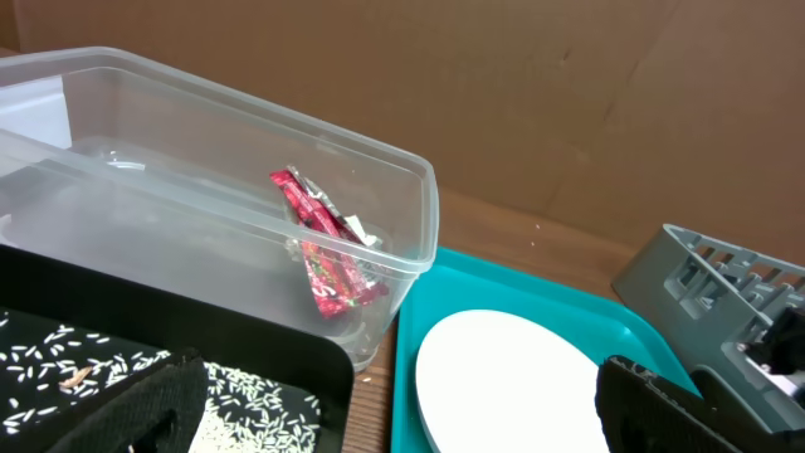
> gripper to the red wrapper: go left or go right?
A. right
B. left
B
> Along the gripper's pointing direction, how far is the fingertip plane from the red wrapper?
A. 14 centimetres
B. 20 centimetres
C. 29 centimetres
A
